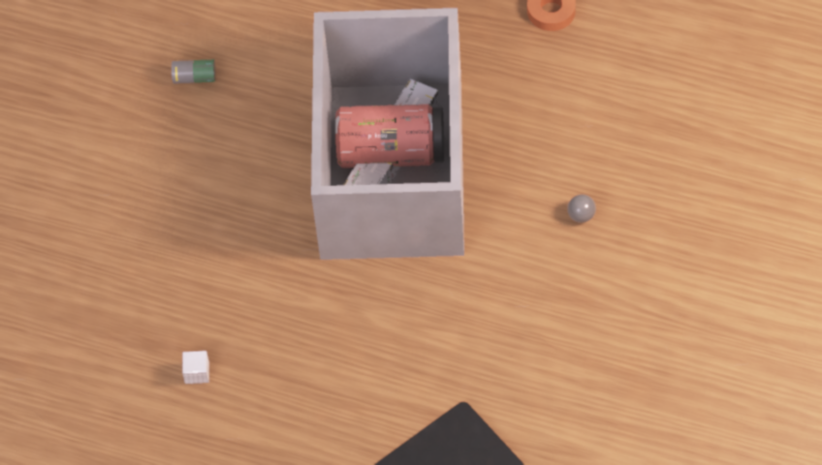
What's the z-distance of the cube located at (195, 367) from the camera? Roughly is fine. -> The camera sees the cube located at (195, 367) at a depth of 3.8 m.
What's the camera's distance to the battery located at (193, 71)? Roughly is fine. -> The battery located at (193, 71) is at a depth of 4.0 m.
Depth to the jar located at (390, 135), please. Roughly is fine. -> Measured from the camera, the jar located at (390, 135) is 3.9 m away.
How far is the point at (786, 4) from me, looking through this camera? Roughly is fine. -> The camera's distance to the point at (786, 4) comes out to 4.1 m.
